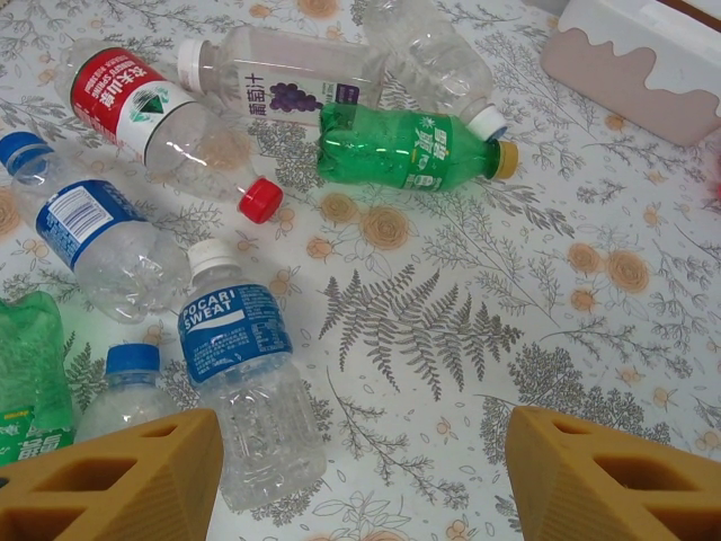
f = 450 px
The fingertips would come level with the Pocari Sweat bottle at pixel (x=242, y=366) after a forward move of thirteen centimetres.
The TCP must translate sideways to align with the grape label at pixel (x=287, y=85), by six centimetres to the left.
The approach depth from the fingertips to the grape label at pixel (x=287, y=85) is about thirty centimetres.
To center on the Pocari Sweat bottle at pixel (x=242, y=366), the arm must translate left.
